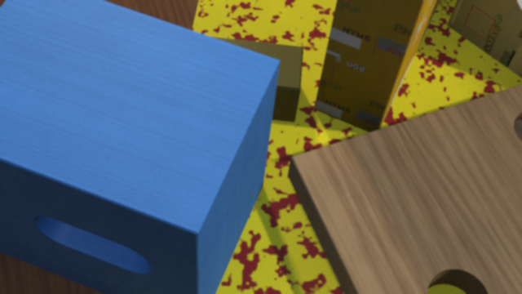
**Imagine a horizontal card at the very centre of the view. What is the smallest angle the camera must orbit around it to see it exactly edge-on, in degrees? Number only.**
58

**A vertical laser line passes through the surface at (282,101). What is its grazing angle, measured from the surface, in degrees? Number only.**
0

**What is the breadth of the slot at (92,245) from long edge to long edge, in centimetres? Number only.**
2.0

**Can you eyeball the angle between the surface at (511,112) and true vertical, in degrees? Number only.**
89

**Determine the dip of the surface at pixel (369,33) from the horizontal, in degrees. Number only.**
90

